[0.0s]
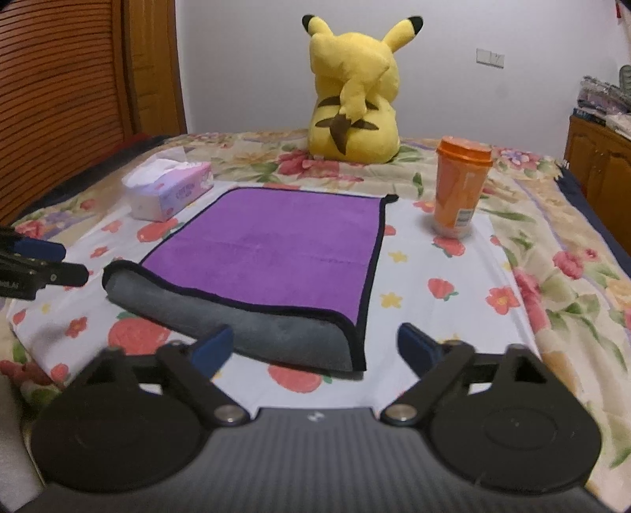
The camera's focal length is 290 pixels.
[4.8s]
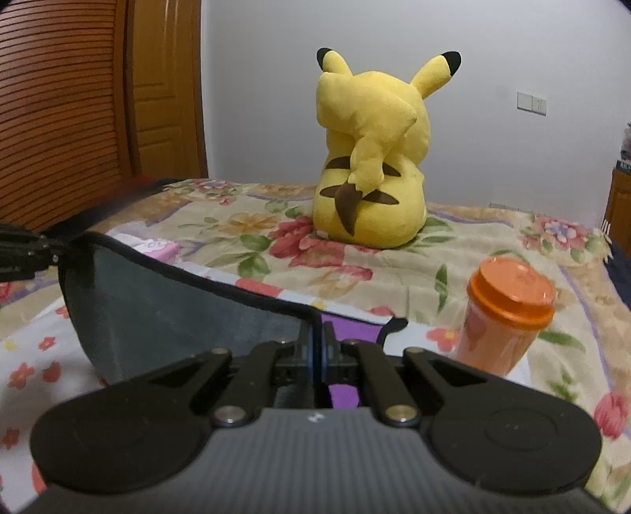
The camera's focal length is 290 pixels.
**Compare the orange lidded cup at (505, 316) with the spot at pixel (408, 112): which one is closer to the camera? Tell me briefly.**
The orange lidded cup at (505, 316) is in front.

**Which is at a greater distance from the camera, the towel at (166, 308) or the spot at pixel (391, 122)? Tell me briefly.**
The farther one is the spot at pixel (391, 122).

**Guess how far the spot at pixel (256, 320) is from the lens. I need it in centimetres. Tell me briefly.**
Its depth is about 16.0 cm.

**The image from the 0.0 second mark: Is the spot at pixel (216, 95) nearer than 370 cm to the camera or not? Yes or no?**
Yes.

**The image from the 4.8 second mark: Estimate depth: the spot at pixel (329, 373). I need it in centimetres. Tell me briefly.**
Maybe 8.9 cm.

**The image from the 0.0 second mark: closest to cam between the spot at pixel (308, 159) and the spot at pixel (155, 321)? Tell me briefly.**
The nearer one is the spot at pixel (155, 321).

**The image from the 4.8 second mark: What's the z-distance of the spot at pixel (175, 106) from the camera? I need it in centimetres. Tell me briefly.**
Around 146.2 cm.

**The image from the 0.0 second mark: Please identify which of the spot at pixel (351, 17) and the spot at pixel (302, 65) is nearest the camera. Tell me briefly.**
The spot at pixel (351, 17) sits closer.

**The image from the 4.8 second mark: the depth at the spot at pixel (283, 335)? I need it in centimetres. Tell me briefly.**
Maybe 15.6 cm.

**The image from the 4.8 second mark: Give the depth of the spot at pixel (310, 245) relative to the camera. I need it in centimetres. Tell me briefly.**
That's 56.3 cm.

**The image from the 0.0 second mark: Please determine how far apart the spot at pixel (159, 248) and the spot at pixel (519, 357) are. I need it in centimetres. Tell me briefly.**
~41.1 cm

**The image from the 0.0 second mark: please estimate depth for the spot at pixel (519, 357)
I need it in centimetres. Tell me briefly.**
It's about 7.2 cm away.

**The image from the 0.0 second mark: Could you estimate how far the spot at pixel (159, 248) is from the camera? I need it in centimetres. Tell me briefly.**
Approximately 36.5 cm.

